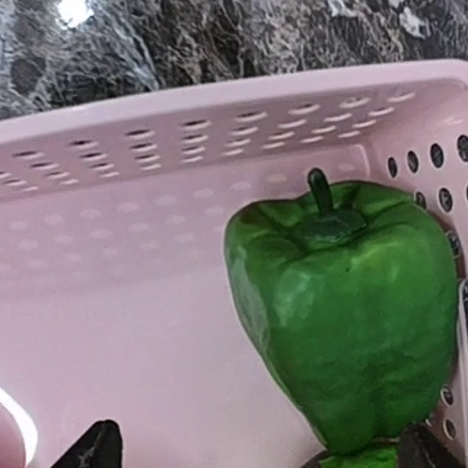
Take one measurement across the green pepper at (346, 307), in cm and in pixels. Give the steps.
Real span ≈ 6.3 cm
Opposite edges: (261, 354), (451, 251)
Apparent span = √((451 - 261)² + (354 - 251)²) = 216 px
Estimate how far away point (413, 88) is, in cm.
12.9
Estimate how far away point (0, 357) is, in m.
0.176
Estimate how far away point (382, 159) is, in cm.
19.1
